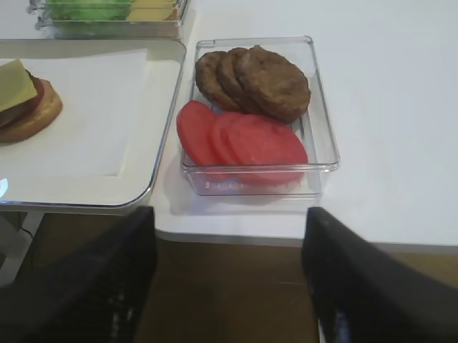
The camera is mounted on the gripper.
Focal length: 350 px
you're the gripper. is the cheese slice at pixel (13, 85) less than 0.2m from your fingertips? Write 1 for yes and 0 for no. 0
